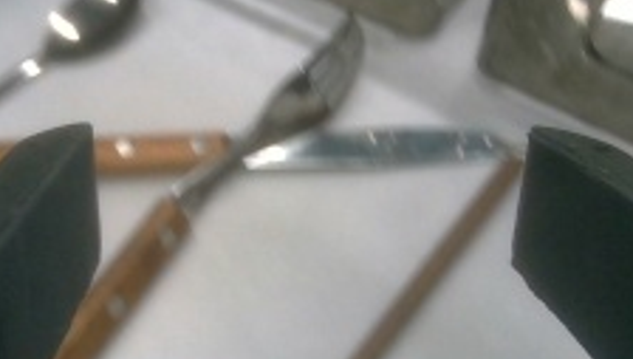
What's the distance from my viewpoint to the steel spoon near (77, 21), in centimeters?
25.2 cm

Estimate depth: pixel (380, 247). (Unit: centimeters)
20.5 cm

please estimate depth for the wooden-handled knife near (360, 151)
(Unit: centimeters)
22.4 cm

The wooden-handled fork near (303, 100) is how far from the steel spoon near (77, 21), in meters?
0.112 m

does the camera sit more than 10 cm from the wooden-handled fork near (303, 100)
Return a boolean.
true

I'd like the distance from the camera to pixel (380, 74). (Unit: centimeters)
24.3 cm

